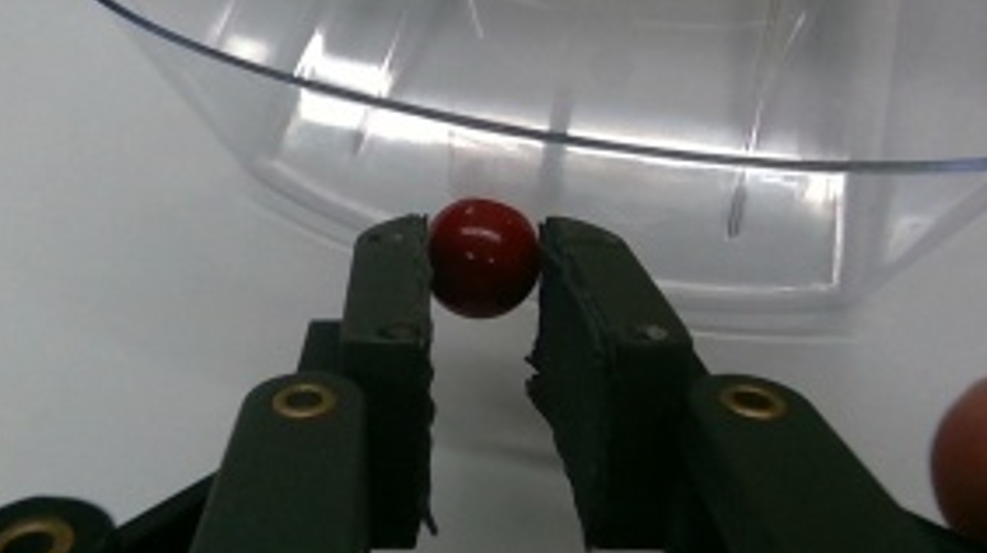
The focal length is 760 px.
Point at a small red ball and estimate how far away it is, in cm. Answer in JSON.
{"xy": [481, 257], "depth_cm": 9.9}
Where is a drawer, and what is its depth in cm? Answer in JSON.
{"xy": [593, 78], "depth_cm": 16.8}
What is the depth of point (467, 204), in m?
0.104
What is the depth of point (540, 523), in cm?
12.3
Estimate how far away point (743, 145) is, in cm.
15.5
